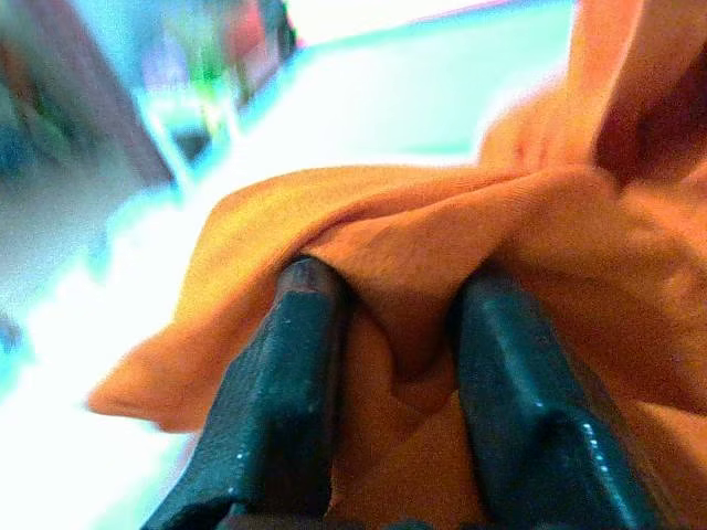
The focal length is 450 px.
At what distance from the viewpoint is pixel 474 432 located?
0.231ft

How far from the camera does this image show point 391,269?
7.8 cm

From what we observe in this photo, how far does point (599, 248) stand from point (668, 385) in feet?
0.101

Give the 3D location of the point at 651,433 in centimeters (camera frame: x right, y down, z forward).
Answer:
(4.8, 2.8, 7.1)

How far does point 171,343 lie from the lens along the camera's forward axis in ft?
0.321

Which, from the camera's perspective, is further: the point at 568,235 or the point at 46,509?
the point at 46,509

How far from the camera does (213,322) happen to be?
0.094 metres

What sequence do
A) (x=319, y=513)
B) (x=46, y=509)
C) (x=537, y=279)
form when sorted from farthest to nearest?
(x=46, y=509) → (x=537, y=279) → (x=319, y=513)

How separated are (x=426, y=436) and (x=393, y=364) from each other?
16mm

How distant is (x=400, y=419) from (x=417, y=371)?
0.014 m

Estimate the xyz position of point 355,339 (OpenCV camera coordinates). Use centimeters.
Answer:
(0.0, 1.4, 8.0)

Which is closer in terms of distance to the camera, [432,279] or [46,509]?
[432,279]

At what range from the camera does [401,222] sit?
0.261ft

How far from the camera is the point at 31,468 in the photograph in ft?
0.902

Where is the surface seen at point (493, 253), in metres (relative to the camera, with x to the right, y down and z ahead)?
(0.026, -0.001, 0.082)

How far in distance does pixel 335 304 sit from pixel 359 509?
0.031m

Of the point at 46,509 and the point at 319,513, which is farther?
the point at 46,509

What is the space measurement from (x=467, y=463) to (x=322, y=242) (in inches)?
1.77

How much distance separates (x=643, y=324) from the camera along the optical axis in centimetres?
8.7

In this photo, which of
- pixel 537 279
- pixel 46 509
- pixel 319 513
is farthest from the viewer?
pixel 46 509

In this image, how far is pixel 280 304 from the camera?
73mm

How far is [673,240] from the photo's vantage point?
3.42 inches
